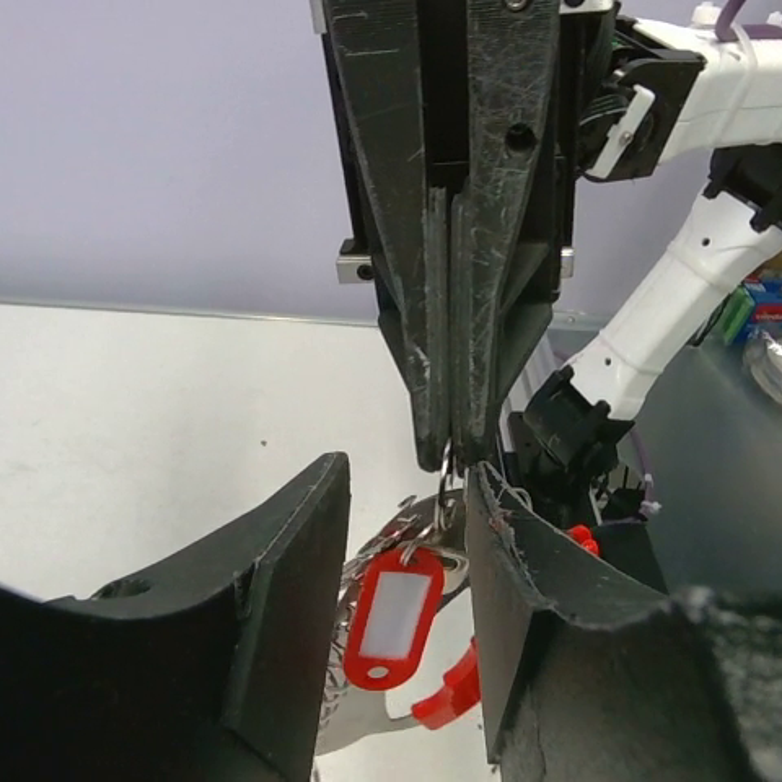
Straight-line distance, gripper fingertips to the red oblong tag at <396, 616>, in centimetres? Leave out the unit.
5.1
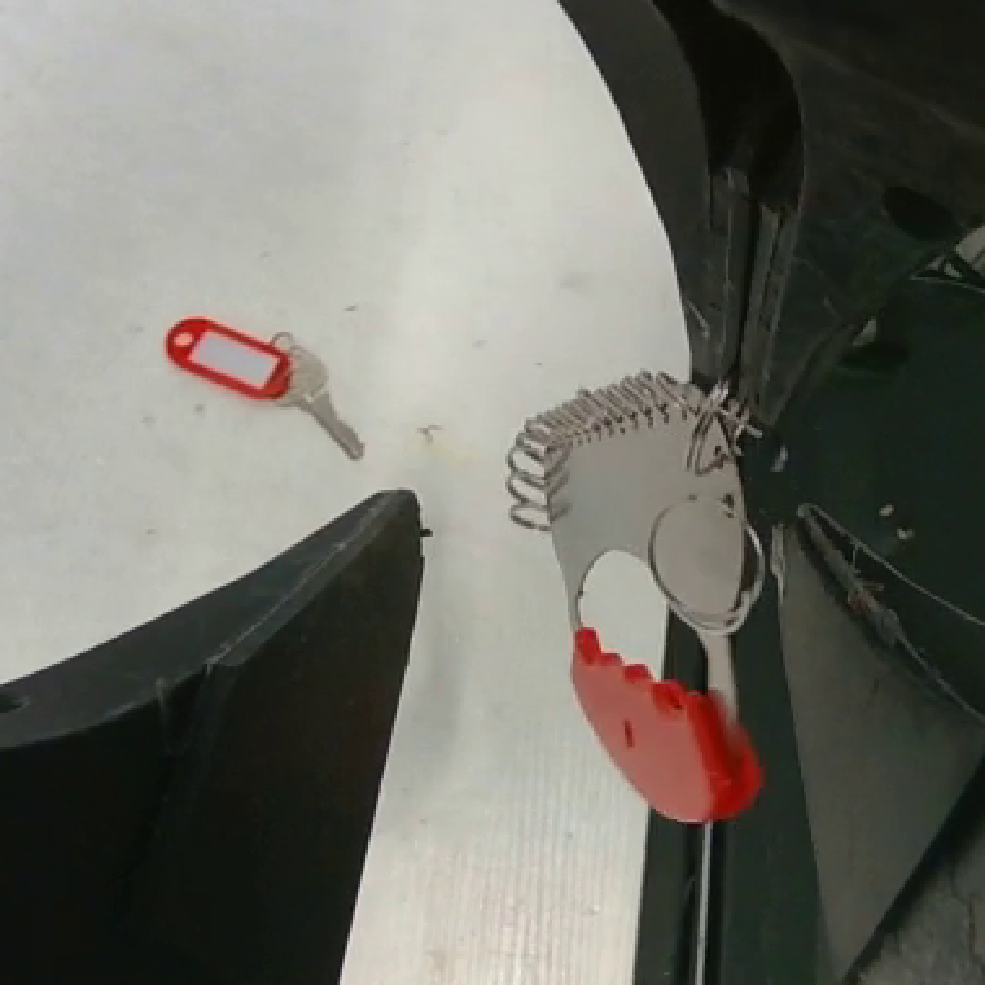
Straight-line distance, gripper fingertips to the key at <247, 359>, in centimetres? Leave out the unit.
28.1
